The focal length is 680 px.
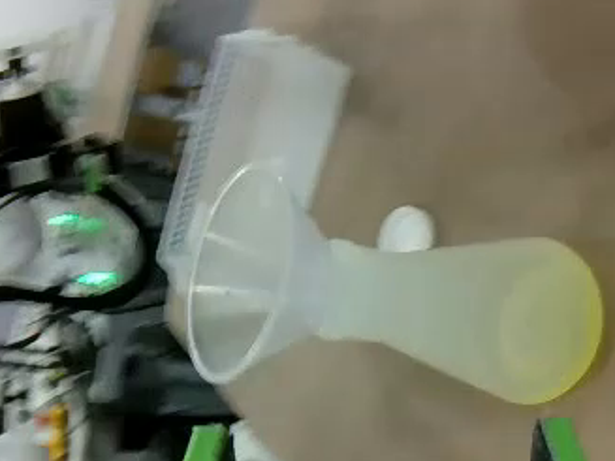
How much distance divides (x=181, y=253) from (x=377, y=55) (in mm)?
365

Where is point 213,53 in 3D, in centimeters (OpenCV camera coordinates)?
(-53.3, -99.5, 373.8)

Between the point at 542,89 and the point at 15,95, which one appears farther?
the point at 15,95

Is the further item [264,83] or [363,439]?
[264,83]

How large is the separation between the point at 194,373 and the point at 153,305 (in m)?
0.379

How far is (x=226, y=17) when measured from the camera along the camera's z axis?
12.034 feet

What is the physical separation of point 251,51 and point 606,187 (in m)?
0.523

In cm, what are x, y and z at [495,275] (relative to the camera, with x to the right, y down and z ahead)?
(9.9, 2.3, 34.9)

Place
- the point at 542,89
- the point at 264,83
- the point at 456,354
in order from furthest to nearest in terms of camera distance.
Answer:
the point at 264,83
the point at 542,89
the point at 456,354

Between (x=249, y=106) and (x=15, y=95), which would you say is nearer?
(x=15, y=95)

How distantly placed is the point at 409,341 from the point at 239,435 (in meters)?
0.744

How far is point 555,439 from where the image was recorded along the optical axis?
0.430 ft

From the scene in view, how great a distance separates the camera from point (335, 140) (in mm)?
680

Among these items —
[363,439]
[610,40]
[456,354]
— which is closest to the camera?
[456,354]

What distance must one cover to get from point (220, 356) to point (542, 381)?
18.7 centimetres

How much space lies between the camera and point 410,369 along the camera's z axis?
51.8 cm

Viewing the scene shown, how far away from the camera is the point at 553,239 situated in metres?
0.400

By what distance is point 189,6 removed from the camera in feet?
14.203

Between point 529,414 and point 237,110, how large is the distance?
0.554 meters

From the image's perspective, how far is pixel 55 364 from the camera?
2.130 meters

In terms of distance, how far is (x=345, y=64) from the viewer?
2.276 feet

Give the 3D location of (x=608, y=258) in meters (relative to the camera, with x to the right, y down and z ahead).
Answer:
(0.180, 0.015, 0.382)

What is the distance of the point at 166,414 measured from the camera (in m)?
2.242
